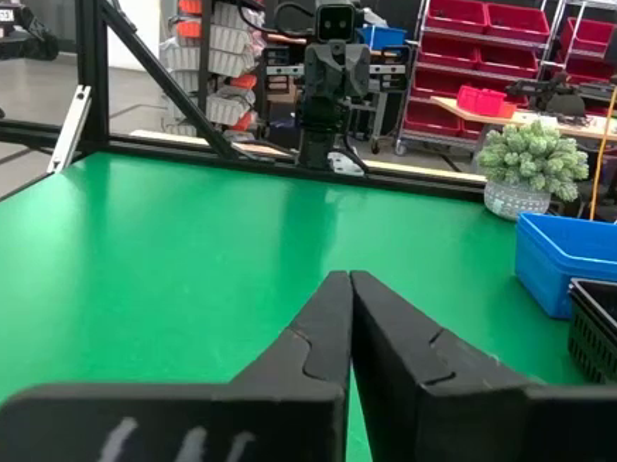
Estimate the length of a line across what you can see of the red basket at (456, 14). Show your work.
Real span ≈ 51.6 cm
Edge pixels: (427, 9), (487, 19)
Span in the image = √((487 − 427)² + (19 − 9)²) = 61 px
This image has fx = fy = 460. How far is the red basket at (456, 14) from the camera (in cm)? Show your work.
Distance from the camera = focal length × real span ÷ span in the image = 460 × 51.6 ÷ 61 = 389.1 cm
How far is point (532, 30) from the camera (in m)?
3.904
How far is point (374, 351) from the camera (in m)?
0.080
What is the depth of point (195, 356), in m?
0.326
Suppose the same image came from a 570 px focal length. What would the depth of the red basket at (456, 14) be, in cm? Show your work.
Distance from the camera = focal length × real span ÷ span in the image = 570 × 51.6 ÷ 61 = 482.2 cm
